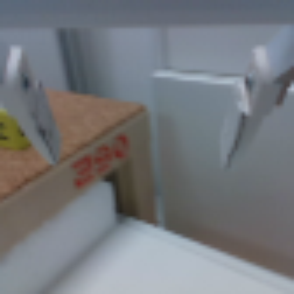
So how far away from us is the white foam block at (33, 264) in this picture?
0.31 m
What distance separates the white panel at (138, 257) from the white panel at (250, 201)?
0.17 m
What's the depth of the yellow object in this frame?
0.32 m
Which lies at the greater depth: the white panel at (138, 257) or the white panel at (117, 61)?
The white panel at (117, 61)
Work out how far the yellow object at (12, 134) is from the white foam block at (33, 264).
0.11 m
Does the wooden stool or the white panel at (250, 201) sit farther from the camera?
The white panel
